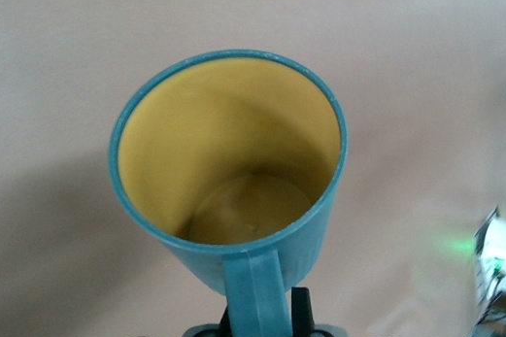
Camera-to-cup range (cm)?
Answer:
18.7
Ignore everything else; how wide is the cup (cm)?
Answer:
7.2
